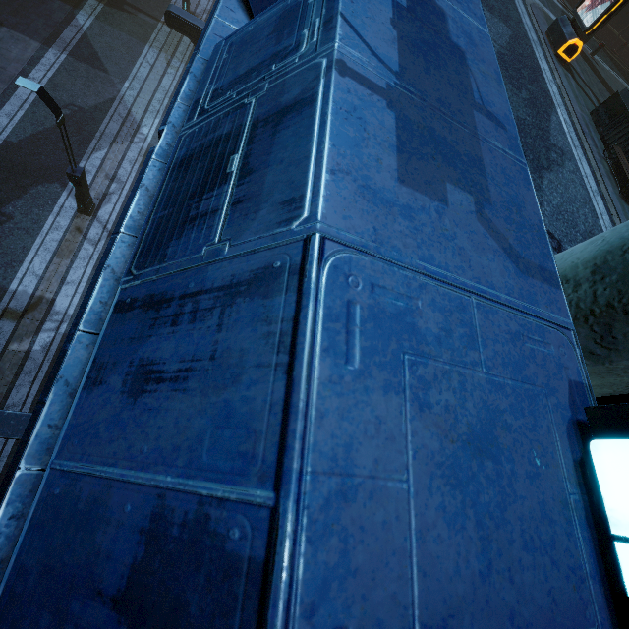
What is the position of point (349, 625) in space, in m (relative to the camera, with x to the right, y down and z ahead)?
(0.06, 0.57, 0.57)

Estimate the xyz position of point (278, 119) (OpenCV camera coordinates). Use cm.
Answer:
(-14, -78, 125)

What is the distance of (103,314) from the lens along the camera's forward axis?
1.32m

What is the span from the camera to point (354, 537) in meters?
0.63

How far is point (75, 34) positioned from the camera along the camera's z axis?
685 inches

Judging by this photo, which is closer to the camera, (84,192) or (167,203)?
(167,203)

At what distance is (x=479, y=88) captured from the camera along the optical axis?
180 centimetres

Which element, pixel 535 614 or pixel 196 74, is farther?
pixel 196 74

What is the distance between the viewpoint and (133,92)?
1770cm

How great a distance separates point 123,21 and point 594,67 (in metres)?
25.8

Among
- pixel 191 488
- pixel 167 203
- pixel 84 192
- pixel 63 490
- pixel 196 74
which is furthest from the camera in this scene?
pixel 84 192

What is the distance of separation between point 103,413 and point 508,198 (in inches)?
73.0

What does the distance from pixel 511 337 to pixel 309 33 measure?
159 cm

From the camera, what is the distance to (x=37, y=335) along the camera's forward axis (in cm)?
1199

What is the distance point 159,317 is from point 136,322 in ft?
0.42

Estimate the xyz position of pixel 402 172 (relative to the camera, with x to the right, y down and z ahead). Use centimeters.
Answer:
(33, -53, 117)

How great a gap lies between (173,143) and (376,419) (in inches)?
72.7

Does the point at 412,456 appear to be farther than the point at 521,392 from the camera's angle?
No

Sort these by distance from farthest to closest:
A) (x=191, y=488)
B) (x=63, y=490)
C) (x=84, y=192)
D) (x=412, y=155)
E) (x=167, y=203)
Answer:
(x=84, y=192) > (x=167, y=203) > (x=412, y=155) > (x=63, y=490) > (x=191, y=488)

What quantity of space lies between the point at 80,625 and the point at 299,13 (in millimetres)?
2464

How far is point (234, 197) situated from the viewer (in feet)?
3.82

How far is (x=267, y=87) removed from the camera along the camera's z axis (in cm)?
142

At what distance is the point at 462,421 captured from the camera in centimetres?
86
